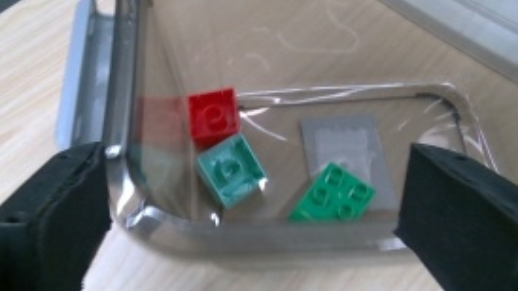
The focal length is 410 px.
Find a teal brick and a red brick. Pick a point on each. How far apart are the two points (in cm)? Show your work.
Teal brick: pixel (231, 169), depth ≈ 25.6 cm
Red brick: pixel (214, 114), depth ≈ 27.1 cm
Offset across the image ≈ 3.7 cm
Depth offset = 27.1 - 25.6 = 1.5 cm
Distance = √(offset across the image² + depth offset²) = √(3.7² + 1.5²) = 4.0 cm
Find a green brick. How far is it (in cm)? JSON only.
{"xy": [333, 195], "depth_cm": 23.9}
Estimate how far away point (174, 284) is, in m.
0.244
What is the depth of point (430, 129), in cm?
28.2
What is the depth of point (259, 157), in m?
0.278
